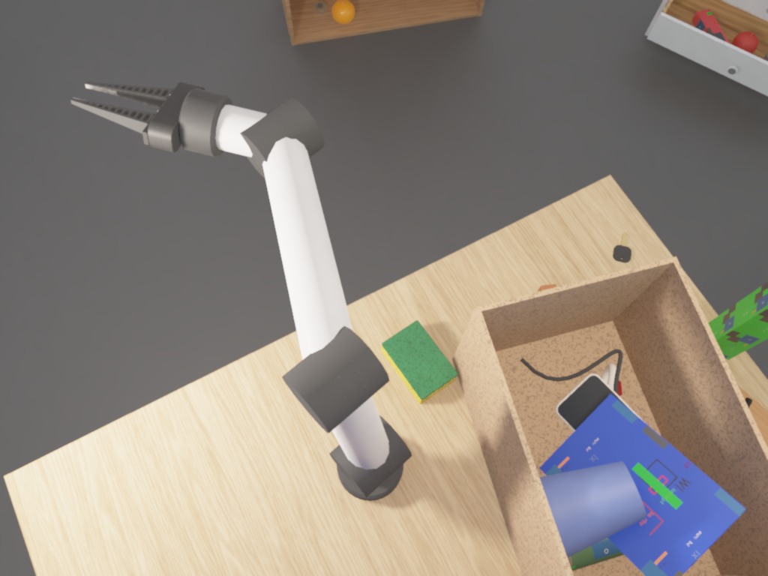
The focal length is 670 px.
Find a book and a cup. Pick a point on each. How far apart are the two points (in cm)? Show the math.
Book: at (661, 485), depth ~ 76.8 cm
Cup: at (592, 504), depth ~ 72.1 cm
Gap across the image ~ 9.3 cm
Depth gap = 76.8 - 72.1 = 4.7 cm
Total distance = sqrt(gap across the image**2 + depth gap**2) = sqrt(9.3**2 + 4.7**2) = 10.4 cm
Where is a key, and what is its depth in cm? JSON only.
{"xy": [622, 251], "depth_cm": 106.0}
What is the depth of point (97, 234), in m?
2.004
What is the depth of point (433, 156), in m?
2.137
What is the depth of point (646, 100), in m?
2.240
